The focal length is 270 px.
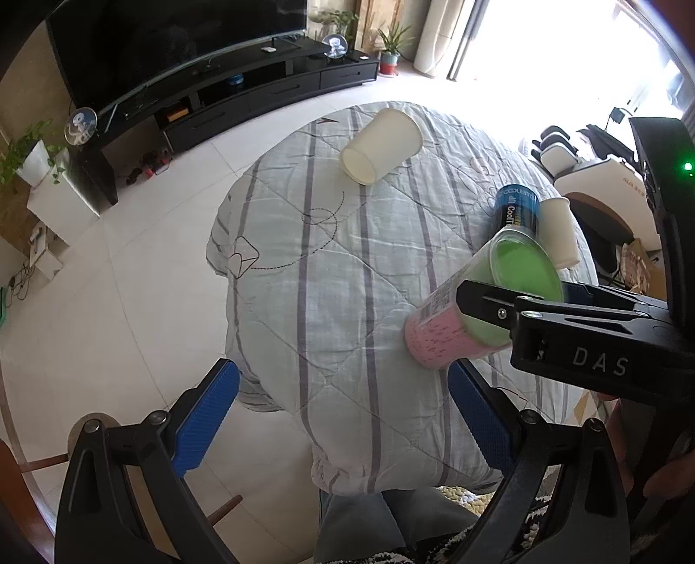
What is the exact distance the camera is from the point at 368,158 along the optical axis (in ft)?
0.86

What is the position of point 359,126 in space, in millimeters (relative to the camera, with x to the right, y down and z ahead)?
(26, -239, 351)

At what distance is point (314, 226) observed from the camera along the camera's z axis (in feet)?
0.91

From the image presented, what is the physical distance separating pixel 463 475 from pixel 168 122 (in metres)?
1.70

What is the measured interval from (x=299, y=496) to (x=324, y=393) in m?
0.83

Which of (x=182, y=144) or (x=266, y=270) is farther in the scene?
(x=182, y=144)

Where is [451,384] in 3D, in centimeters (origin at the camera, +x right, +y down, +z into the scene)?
(5.0, 4.5, 10.9)

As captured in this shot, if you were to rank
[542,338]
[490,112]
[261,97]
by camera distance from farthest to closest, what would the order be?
[490,112] → [261,97] → [542,338]

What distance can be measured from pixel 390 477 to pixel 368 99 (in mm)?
2049

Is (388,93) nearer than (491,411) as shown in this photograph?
No

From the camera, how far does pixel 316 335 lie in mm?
235

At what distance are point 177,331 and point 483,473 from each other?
105.5 cm

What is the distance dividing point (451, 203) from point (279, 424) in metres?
0.85

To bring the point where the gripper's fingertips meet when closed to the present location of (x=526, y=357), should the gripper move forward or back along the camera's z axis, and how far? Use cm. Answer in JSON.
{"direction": "back", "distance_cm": 5.8}

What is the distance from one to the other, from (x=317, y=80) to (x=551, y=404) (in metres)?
1.94

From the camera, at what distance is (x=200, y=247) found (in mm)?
1036

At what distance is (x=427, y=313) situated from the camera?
0.650ft

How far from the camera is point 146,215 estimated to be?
1.07 metres

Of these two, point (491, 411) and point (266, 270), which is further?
point (266, 270)

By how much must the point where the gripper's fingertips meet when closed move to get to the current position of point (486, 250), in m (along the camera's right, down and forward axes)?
(0.082, -0.055, 0.005)

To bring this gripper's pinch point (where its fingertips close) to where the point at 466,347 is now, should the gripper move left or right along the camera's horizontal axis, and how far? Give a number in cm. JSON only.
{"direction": "right", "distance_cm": 8.5}

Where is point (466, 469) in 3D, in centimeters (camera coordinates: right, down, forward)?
(12.4, 18.3, 19.8)

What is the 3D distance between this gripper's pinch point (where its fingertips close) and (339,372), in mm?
103

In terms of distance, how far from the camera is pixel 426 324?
19.8 centimetres

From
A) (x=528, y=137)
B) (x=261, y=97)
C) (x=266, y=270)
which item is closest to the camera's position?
(x=266, y=270)

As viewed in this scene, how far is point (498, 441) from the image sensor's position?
2.49 inches

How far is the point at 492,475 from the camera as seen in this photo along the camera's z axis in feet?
0.67
